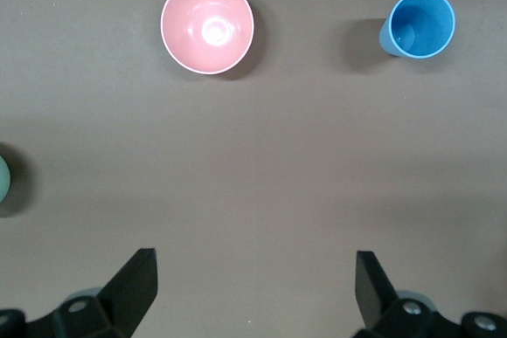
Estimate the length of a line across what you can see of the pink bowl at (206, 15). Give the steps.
Actual span ≈ 13.6 cm
Opposite edges: (161, 25), (253, 25)
Apparent span = 253 - 161 = 92 px
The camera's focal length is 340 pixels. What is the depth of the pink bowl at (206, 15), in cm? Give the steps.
Distance from the camera = focal length * actual span / apparent span = 340 * 13.6 / 92 = 50.3 cm
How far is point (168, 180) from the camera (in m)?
0.570
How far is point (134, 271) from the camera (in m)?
0.128
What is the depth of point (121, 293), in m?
0.117
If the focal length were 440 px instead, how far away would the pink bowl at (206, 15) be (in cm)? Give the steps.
Distance from the camera = focal length * actual span / apparent span = 440 * 13.6 / 92 = 65.0 cm
